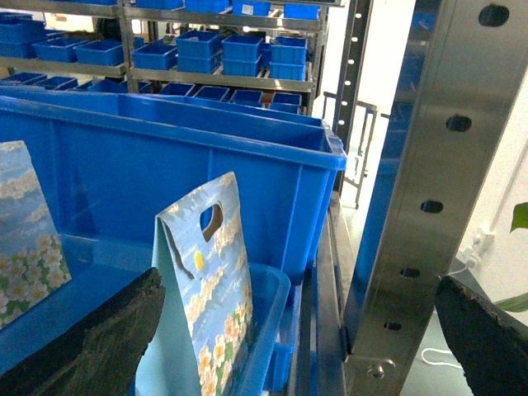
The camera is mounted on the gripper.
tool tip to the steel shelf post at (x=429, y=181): 12.7 centimeters
